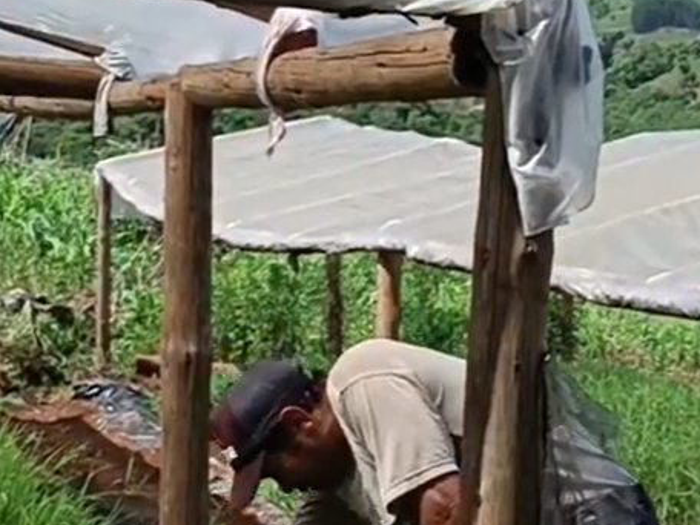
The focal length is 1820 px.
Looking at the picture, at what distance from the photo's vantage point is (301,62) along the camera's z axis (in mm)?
3499

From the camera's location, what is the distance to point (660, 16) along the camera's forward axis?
1118 inches

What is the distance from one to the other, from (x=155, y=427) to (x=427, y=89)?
17.3ft

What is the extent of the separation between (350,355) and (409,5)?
34.2 inches

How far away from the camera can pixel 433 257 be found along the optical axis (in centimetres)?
777

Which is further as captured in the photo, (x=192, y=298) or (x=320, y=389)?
(x=192, y=298)

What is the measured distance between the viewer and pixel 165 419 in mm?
4430

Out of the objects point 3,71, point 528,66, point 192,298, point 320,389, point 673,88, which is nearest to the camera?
point 528,66

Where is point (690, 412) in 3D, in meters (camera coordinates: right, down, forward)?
(1.76, 0.78, 9.32)

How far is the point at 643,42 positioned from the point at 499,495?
24.7 m

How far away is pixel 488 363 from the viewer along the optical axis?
8.97 feet

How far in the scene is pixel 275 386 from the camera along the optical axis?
132 inches

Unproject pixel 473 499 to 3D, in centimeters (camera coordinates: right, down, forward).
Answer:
(19, 37, 279)

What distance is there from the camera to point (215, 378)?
11.7 m

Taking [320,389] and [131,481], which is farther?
[131,481]

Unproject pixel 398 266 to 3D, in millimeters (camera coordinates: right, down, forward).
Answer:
(264, 21, 9872)

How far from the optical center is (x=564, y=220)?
2607mm

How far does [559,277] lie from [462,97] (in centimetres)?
324

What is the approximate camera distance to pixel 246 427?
333cm

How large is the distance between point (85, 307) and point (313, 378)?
31.8 feet

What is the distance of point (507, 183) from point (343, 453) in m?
0.91

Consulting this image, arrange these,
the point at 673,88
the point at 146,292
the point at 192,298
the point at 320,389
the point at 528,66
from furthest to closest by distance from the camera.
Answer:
the point at 673,88, the point at 146,292, the point at 192,298, the point at 320,389, the point at 528,66

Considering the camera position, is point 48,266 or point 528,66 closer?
point 528,66
